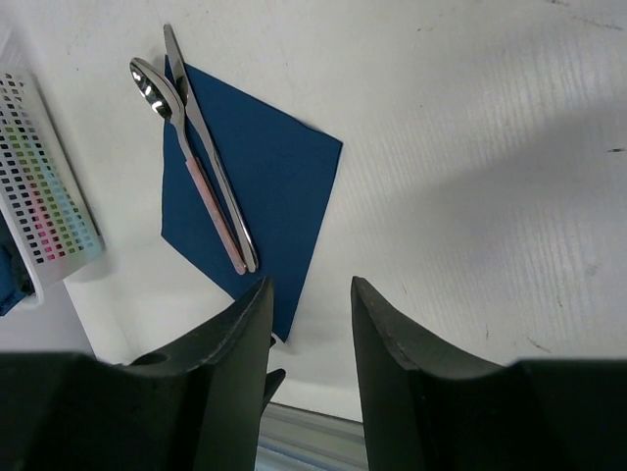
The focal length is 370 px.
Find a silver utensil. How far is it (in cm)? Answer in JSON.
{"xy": [174, 56], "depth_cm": 32.9}
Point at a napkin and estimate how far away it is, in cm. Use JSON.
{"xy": [279, 162], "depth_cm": 29.9}
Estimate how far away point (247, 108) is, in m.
0.303
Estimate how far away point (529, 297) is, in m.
0.219
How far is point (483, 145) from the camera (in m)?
0.210
